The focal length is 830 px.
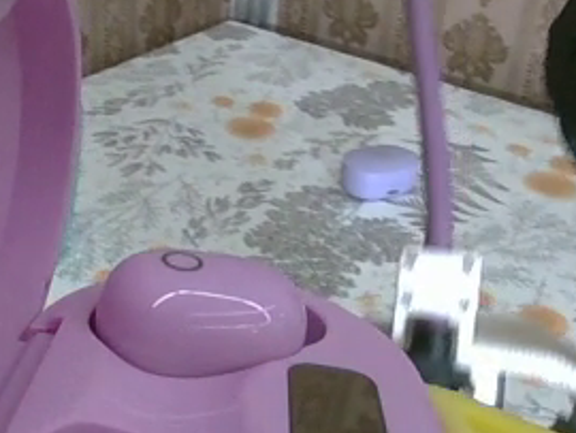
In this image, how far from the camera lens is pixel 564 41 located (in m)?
0.203

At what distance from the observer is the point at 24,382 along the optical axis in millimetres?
73

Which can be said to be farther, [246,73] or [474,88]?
[474,88]

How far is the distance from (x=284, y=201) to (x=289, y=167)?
2.05 inches

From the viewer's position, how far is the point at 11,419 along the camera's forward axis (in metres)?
0.067

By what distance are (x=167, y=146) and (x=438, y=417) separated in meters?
0.585

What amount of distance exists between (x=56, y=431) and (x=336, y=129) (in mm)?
648

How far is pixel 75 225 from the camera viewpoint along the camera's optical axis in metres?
0.543

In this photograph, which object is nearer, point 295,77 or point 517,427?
point 517,427

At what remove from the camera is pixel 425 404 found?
0.078 metres

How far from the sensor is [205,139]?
0.666 m

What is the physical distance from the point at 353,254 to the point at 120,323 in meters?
0.475

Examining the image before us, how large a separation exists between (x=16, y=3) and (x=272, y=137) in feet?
1.986

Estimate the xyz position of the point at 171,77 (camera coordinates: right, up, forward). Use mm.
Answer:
(-110, 130, 768)

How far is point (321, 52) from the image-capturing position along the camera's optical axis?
2.819ft

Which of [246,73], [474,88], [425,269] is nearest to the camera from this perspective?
[425,269]

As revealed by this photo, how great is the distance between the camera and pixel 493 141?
28.13 inches

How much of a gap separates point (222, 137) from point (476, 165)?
203 mm

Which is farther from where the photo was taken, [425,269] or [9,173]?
[425,269]

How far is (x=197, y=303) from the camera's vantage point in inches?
3.16

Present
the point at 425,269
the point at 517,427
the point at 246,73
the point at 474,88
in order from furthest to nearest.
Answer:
the point at 474,88, the point at 246,73, the point at 425,269, the point at 517,427

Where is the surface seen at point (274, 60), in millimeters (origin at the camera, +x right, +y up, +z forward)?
(-15, 157, 829)

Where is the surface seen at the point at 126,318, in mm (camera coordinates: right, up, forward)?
(-15, -10, 79)
